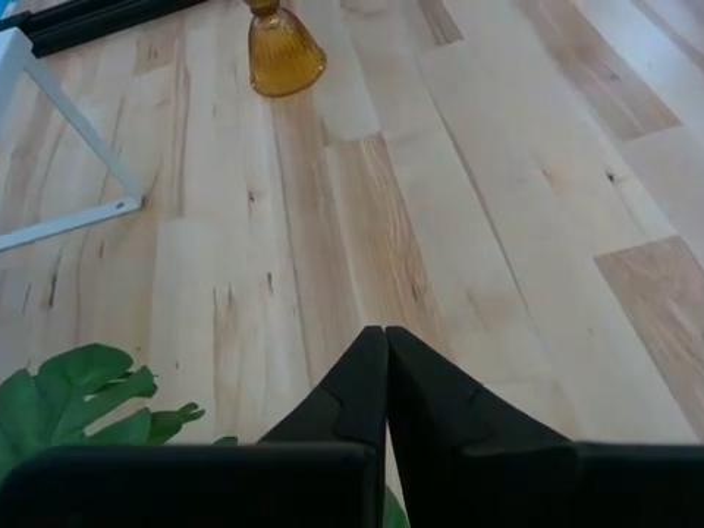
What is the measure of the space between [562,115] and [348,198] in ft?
0.51

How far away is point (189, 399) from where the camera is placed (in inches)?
10.65

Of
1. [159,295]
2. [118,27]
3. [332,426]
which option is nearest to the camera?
[332,426]

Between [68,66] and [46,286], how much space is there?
1.064 feet

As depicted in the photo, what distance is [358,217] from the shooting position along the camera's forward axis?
0.32m

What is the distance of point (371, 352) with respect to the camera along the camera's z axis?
0.295ft

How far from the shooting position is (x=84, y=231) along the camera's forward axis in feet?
1.22

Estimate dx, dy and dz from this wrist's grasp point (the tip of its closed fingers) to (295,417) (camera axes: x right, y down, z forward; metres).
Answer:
(-0.016, 0.001, -0.045)

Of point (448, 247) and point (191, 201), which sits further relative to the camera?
point (191, 201)

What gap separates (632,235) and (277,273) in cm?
20.9

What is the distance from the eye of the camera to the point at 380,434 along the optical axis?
0.201 feet

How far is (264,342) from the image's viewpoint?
27.9 centimetres

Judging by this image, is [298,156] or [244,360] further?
[298,156]

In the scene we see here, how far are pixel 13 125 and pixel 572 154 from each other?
1.753 feet

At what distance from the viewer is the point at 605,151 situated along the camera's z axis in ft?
0.99

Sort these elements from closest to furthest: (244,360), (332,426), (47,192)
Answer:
(332,426)
(244,360)
(47,192)

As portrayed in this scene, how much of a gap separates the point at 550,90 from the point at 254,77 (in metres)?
0.24

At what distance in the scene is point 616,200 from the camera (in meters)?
0.28

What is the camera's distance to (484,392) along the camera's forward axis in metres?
0.07

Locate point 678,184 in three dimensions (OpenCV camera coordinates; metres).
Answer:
(0.189, -0.046, 0.277)

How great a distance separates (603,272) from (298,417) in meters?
0.24

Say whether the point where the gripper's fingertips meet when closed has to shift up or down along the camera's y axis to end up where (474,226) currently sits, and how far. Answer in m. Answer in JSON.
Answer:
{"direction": "up", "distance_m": 0.043}

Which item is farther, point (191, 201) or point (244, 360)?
point (191, 201)

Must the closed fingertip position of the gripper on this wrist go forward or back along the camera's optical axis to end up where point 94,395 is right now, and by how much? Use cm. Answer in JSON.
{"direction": "forward", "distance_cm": 2.7}

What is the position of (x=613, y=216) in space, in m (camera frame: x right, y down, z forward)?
(0.150, -0.027, 0.275)

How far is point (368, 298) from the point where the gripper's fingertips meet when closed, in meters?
0.17

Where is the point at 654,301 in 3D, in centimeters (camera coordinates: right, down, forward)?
(15.4, 1.9, 24.3)
